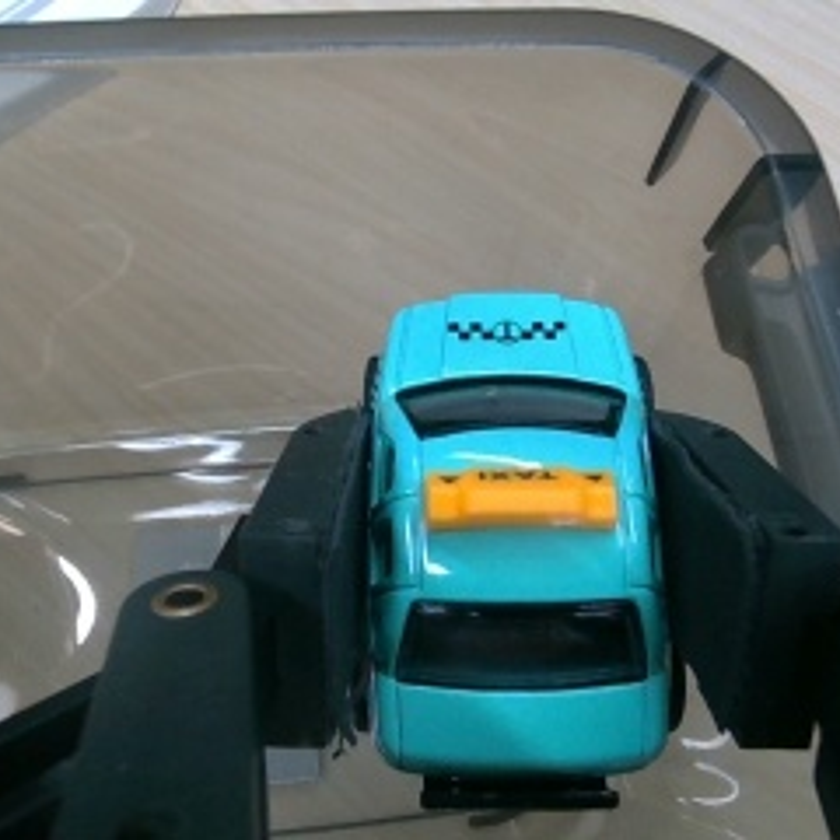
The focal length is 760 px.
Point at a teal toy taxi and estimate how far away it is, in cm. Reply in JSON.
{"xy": [523, 673], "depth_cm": 8.1}
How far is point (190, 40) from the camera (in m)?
0.125
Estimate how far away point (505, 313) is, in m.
0.106
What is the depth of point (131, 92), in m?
0.132
